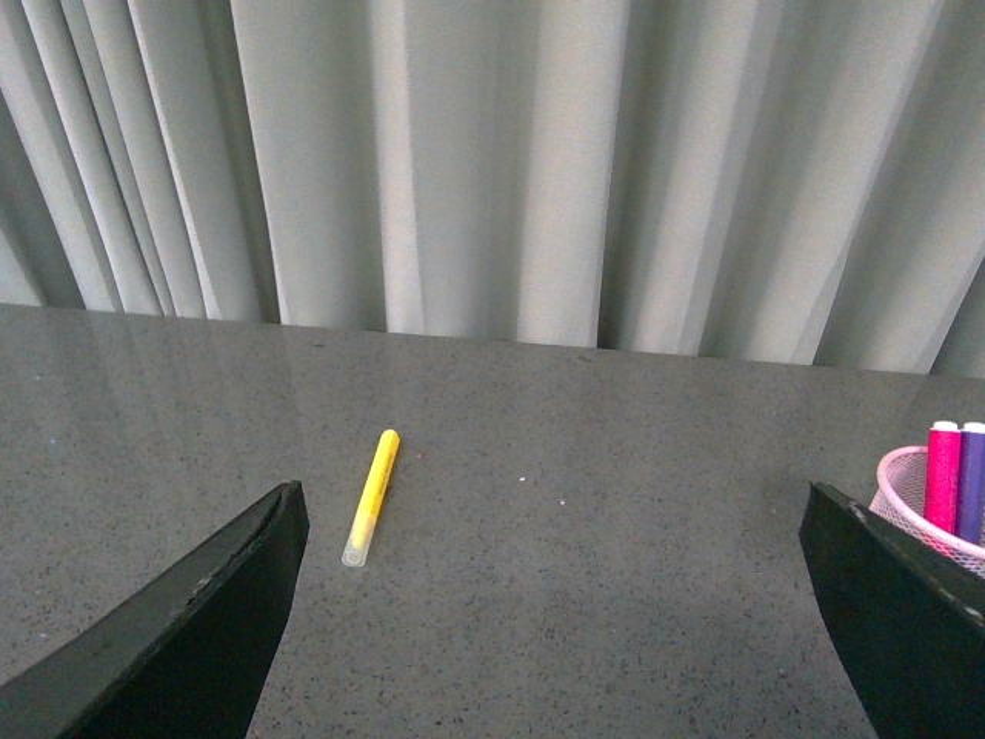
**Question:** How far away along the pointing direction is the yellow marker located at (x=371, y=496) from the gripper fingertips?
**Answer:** 26.7 cm

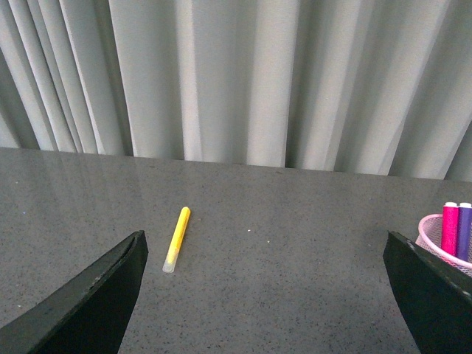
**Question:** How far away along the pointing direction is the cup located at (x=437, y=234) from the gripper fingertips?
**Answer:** 22.7 cm

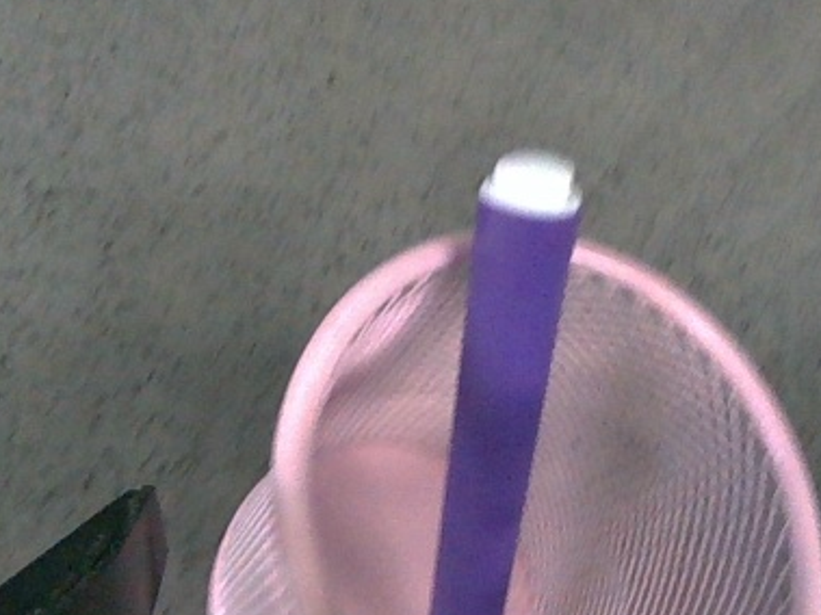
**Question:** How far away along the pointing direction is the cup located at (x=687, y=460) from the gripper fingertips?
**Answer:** 4.6 cm

